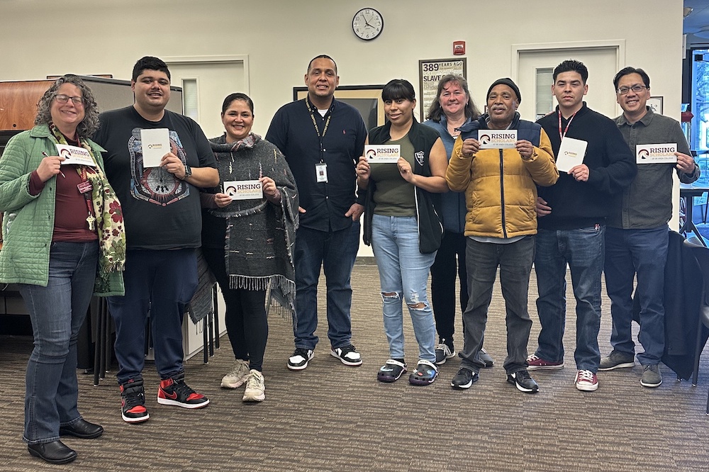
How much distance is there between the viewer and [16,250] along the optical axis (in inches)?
86.0

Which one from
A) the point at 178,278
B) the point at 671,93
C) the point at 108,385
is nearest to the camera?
the point at 178,278

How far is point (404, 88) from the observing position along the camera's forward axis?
2.96 metres

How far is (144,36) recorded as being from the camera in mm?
6742

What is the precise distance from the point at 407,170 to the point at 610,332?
207 centimetres

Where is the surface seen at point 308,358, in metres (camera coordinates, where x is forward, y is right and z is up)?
(3.49, -0.27, -0.70)

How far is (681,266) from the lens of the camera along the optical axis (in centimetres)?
308

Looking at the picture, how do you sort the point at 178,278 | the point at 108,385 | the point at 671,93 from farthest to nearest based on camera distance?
the point at 671,93 > the point at 108,385 > the point at 178,278

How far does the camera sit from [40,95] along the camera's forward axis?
358 cm

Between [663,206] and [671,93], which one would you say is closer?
[663,206]

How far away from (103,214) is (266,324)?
3.34ft

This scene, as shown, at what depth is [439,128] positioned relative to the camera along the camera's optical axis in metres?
3.30

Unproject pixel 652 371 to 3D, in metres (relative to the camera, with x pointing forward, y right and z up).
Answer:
(3.09, 1.52, -0.69)

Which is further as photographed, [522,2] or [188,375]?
[522,2]

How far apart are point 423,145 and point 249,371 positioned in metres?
1.46

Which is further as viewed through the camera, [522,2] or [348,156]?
[522,2]

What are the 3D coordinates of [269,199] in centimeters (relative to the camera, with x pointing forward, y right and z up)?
(290, -41, 17)

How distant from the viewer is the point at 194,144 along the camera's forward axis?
273 cm

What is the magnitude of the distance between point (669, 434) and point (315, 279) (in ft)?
6.18

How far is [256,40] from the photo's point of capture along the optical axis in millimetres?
6594

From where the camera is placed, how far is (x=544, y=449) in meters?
2.37

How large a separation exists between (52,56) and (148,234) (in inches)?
215

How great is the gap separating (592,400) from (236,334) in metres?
1.77
